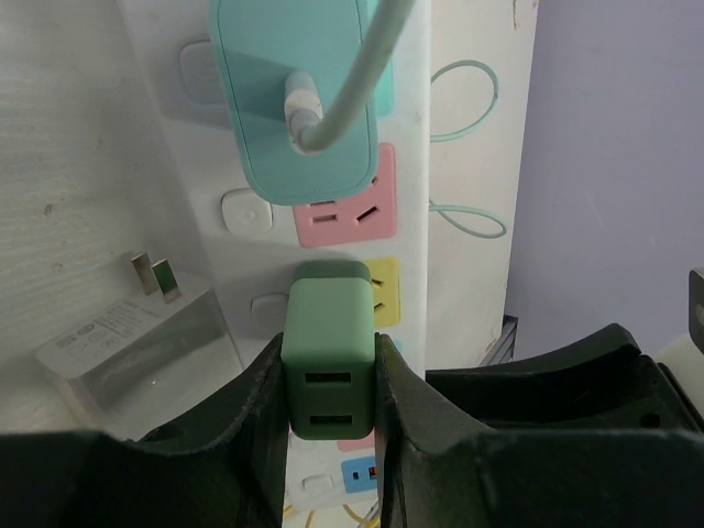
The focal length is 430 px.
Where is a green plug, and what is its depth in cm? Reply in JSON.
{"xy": [328, 330], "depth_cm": 12.3}
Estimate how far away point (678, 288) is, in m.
0.570
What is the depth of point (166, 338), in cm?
14.3
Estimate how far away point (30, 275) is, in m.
0.130
